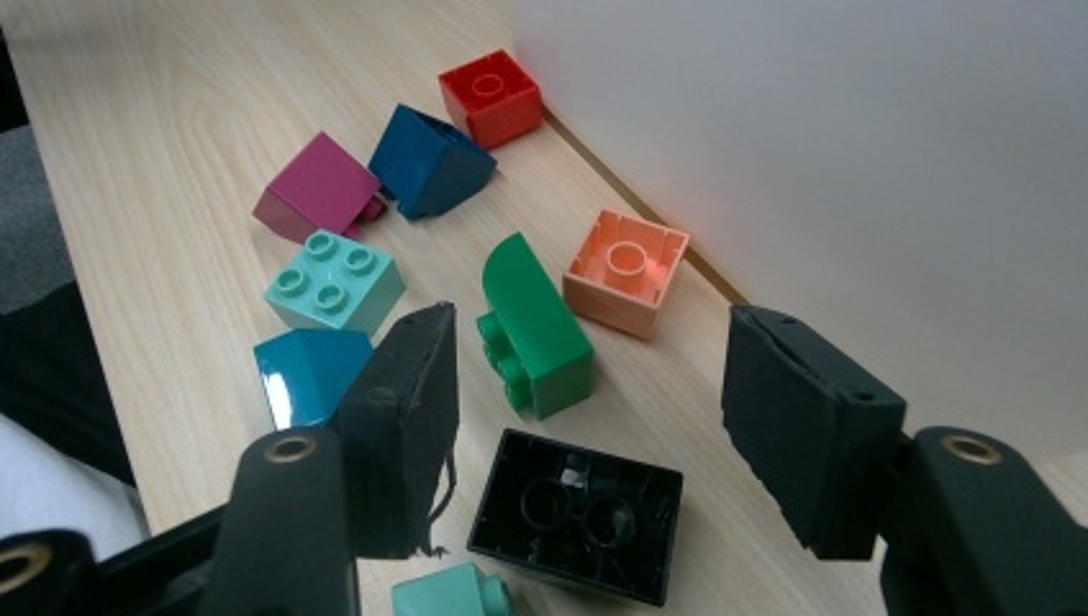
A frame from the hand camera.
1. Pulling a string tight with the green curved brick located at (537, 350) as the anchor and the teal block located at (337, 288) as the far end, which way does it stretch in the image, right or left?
left
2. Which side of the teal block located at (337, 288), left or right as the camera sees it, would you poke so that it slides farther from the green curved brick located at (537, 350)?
right
